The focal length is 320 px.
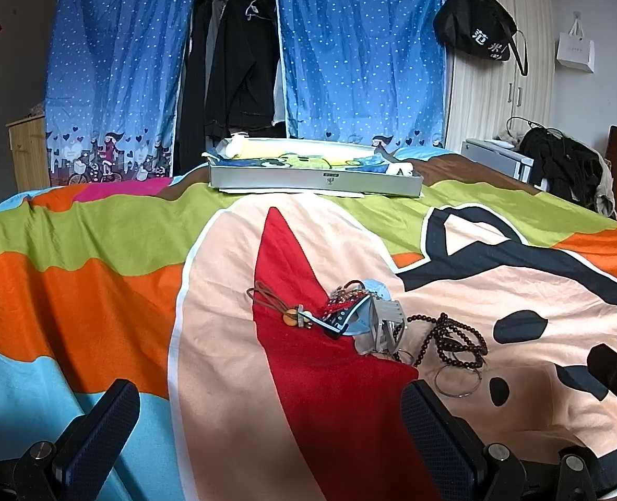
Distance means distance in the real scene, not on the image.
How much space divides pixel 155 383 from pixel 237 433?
2.87 inches

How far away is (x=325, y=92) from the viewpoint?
1111 millimetres

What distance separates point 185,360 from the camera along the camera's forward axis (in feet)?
0.761

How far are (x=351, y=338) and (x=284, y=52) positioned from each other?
1.066 m

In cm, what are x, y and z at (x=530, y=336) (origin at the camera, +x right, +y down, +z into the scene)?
(29.3, 9.8, 33.2)

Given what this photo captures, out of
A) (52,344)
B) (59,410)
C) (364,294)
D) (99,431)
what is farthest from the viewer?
(364,294)

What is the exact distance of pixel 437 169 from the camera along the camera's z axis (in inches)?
27.07

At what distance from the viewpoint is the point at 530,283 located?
0.397 meters

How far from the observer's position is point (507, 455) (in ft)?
0.197

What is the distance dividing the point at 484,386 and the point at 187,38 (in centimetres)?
128.5

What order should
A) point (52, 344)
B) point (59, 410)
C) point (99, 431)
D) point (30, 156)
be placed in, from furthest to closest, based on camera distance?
point (30, 156) → point (52, 344) → point (59, 410) → point (99, 431)

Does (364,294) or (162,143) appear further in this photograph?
(162,143)

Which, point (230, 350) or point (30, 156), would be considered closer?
point (230, 350)

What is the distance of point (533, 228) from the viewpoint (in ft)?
1.709

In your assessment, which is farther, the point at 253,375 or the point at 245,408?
the point at 253,375

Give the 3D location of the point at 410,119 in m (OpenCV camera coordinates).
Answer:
(0.401, -0.512, 1.127)

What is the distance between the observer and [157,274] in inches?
13.60

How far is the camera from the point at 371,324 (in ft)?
1.046

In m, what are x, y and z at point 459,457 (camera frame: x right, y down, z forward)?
(0.042, 0.052, 0.064)

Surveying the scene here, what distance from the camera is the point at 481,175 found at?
691 mm

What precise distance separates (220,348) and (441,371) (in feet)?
0.667

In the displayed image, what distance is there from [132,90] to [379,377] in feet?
4.069

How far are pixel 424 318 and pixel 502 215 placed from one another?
14.00 inches
